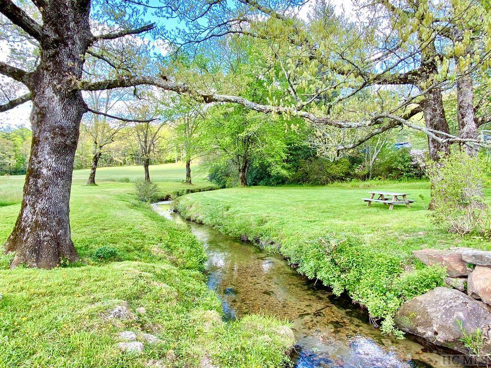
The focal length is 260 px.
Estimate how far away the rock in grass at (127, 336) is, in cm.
341.0
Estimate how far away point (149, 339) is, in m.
3.545
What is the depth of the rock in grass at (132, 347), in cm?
322.3
